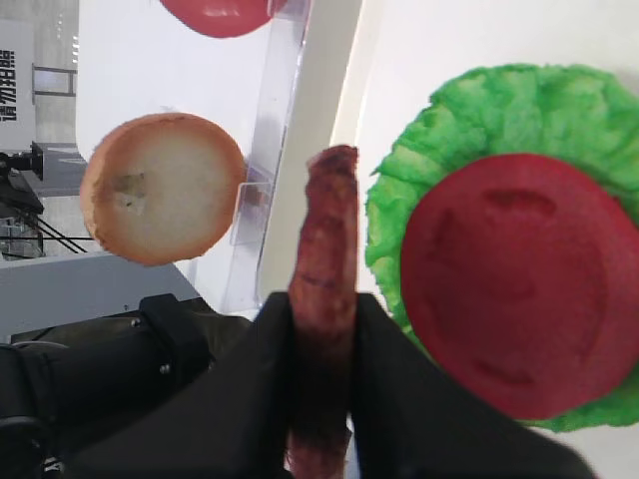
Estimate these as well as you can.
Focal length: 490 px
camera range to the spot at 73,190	49.4 inches
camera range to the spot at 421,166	7.4 inches
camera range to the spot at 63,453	15.3 inches
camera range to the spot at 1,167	46.0 inches
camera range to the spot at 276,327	3.8 inches
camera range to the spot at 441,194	6.6 inches
